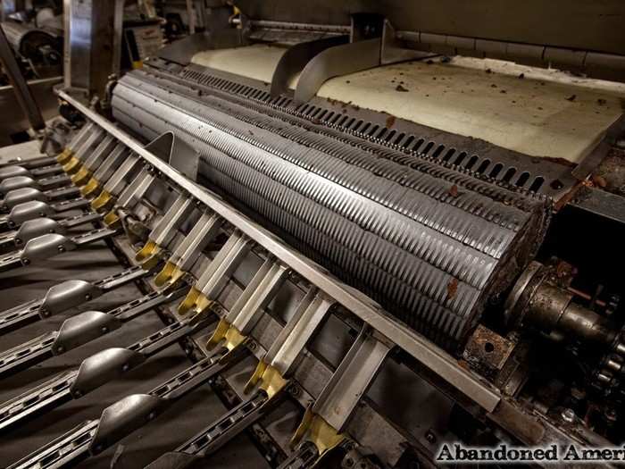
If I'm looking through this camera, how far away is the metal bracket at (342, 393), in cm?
About 62.8 centimetres
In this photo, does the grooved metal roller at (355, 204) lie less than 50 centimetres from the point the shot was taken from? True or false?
False
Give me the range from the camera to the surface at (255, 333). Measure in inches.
About 30.8 inches
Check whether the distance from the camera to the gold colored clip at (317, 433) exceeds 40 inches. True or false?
False
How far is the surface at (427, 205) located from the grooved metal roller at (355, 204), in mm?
About 128 millimetres
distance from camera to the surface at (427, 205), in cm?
About 70.3 centimetres
